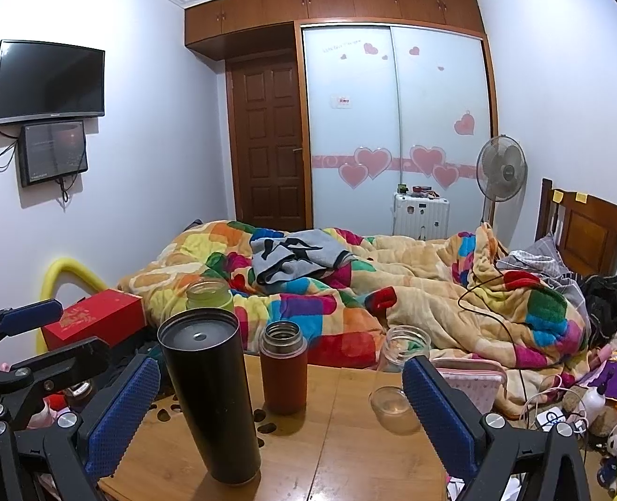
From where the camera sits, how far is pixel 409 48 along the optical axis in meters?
1.772

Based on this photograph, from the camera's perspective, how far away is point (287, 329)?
1.146 ft

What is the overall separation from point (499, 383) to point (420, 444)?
29.6cm

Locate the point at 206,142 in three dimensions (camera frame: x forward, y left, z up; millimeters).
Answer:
(2556, 954, 1071)

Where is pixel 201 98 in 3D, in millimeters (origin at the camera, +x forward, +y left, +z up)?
(2370, 970, 1477)

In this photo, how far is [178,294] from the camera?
2.359 ft

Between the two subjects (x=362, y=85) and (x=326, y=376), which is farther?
(x=362, y=85)

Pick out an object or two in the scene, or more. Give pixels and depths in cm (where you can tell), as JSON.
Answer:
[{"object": "brown flask", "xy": [284, 367], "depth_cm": 32.9}, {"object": "clear glass jar", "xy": [398, 389]}]

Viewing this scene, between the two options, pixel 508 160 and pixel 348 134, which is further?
pixel 348 134

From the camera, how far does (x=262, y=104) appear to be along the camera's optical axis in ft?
8.785

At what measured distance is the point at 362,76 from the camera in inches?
76.46

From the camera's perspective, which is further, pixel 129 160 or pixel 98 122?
pixel 129 160

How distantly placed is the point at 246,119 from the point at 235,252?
6.927 feet

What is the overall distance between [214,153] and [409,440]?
292.3 cm

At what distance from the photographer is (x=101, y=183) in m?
1.347

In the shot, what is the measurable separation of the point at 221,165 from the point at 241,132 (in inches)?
16.17

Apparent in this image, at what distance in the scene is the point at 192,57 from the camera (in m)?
2.114

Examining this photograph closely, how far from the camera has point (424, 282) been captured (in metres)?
0.866
